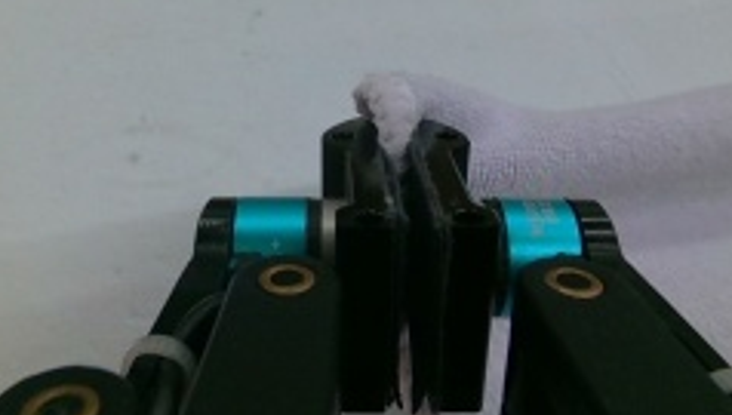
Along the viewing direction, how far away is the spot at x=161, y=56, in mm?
176 millimeters.
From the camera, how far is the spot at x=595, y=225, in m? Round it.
0.09 meters.
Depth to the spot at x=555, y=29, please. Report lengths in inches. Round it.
9 inches.
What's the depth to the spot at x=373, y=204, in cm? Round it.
8 centimeters.
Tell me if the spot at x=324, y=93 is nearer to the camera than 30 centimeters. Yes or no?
Yes.
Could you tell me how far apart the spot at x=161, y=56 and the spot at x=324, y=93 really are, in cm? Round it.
5 centimeters.
